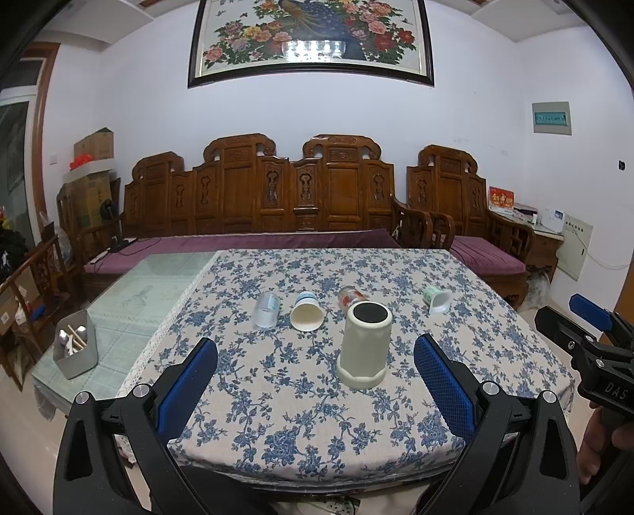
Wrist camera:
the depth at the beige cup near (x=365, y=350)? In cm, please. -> 34.6 cm
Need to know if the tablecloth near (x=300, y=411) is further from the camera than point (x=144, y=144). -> No
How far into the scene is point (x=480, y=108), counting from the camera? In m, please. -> 1.294 m
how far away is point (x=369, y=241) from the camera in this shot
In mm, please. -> 1372 mm
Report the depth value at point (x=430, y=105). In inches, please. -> 52.7 in
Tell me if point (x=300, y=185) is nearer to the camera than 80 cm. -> No
